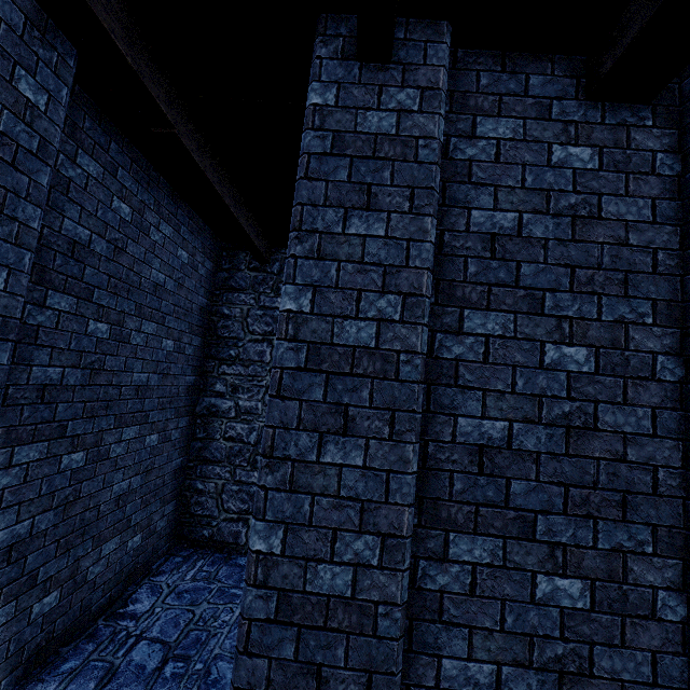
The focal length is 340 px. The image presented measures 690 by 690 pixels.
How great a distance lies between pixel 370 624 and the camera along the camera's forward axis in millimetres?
2025

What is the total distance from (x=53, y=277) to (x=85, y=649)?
421 cm

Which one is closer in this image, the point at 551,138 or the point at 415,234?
the point at 415,234

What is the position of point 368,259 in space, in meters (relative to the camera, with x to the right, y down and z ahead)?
(0.15, -0.57, 2.30)

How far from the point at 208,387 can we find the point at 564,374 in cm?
617

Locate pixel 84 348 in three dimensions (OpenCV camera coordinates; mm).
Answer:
(-2923, 42, 3873)

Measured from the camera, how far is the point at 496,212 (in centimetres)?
252

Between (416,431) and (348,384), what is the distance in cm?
52

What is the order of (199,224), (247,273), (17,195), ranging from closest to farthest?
(17,195) → (199,224) → (247,273)

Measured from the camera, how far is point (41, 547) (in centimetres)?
357

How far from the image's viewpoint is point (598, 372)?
7.74 ft

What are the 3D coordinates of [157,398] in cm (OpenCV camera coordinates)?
(-294, 84, 541)

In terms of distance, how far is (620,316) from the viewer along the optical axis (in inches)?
94.5

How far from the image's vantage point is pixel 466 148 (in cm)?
259

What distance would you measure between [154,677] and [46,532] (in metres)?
1.94

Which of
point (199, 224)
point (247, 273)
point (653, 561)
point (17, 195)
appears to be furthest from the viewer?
point (247, 273)

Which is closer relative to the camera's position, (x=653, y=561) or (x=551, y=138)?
(x=653, y=561)

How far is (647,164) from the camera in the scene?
2.53 meters

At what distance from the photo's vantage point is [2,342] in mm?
2686

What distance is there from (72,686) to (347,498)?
4015 millimetres

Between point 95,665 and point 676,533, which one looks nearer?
point 676,533

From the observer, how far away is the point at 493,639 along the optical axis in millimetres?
2178

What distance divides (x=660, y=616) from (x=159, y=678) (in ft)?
15.3
